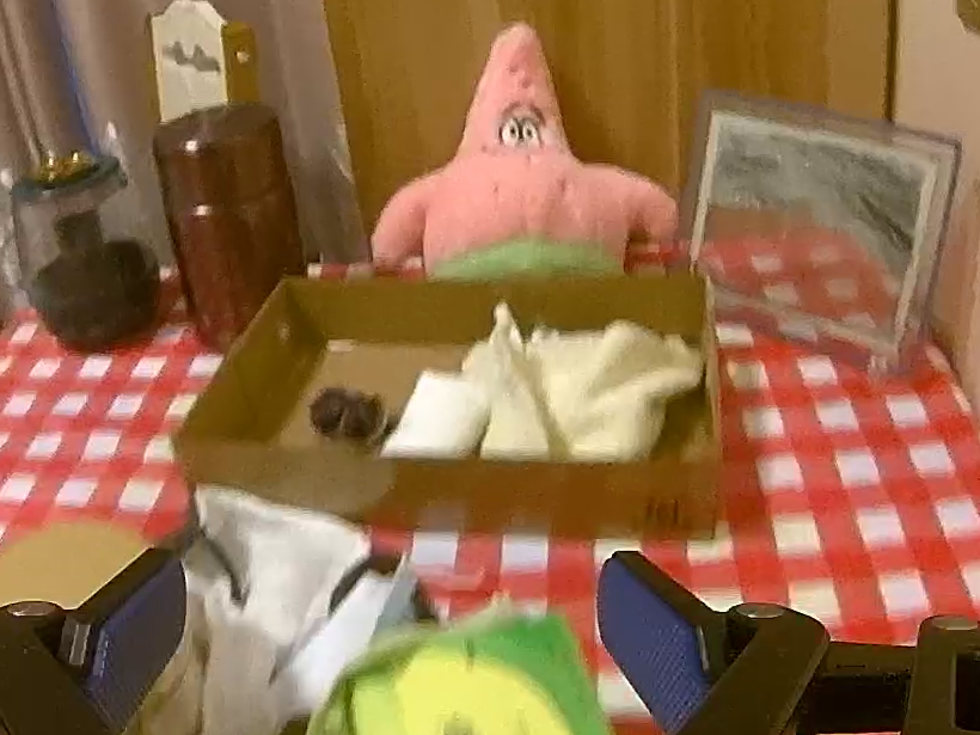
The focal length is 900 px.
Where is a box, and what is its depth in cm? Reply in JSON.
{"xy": [371, 337], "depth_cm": 72.2}
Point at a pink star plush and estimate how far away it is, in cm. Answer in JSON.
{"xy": [516, 202], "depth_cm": 65.2}
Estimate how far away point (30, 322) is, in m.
0.854
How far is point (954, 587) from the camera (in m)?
0.417
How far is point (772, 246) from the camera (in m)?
0.632
